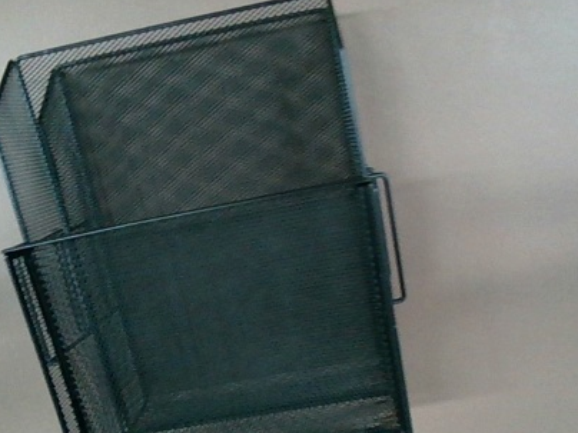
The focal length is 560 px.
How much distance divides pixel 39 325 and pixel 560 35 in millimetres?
475

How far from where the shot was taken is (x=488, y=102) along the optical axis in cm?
48.8

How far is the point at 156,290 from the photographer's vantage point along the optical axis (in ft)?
1.70

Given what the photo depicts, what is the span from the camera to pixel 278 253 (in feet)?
1.67

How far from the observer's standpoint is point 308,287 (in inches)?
20.19

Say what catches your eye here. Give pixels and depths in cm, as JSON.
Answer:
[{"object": "basket", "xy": [209, 286], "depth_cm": 51.6}]

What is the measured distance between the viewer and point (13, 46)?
49.5cm

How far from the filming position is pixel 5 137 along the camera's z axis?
386 millimetres

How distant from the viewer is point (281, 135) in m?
0.50

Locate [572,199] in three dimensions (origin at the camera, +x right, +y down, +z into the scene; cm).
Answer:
(25.4, -1.5, 49.7)

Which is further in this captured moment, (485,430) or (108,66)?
(485,430)

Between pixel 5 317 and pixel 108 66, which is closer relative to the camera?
pixel 108 66

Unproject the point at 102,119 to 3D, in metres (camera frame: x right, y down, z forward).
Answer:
(-0.167, -0.086, 0.499)

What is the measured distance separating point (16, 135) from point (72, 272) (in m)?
0.11

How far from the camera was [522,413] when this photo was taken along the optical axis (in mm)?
528

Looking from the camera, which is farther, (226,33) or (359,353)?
(359,353)

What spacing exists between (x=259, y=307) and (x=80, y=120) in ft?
0.77

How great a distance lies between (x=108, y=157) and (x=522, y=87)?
37.0 centimetres
